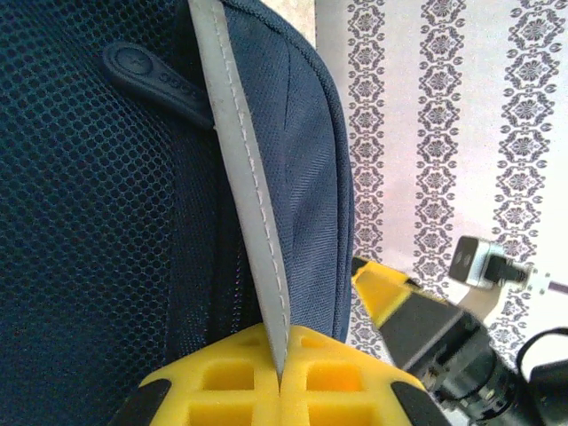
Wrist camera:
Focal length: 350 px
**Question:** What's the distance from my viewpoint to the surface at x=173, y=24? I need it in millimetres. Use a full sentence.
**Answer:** The distance from the camera to the surface at x=173, y=24 is 91mm.

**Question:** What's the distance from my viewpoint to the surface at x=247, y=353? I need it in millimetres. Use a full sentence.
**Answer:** The surface at x=247, y=353 has a depth from the camera of 74mm.

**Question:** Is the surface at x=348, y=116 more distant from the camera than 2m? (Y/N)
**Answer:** N.

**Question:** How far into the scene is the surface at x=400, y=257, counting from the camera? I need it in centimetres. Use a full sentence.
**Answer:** Seen from the camera, the surface at x=400, y=257 lies at a depth of 72.6cm.

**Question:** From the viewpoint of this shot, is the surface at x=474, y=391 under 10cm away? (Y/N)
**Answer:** N.

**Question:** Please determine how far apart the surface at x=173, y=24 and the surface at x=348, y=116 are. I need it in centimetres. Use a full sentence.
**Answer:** Between the surface at x=173, y=24 and the surface at x=348, y=116, the distance is 66.0cm.

